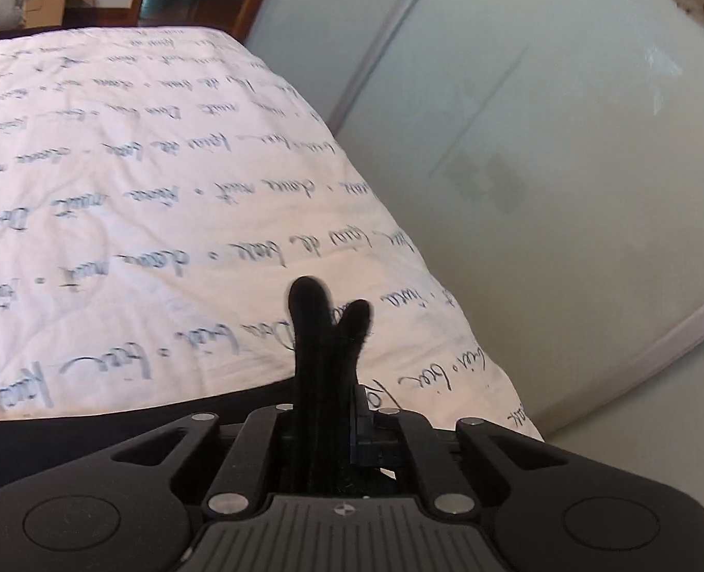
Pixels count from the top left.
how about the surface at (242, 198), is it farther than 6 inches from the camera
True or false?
true
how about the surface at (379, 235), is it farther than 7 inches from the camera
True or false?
true
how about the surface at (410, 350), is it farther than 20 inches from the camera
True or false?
false
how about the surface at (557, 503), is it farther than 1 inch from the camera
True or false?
true
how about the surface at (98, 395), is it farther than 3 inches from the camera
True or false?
true
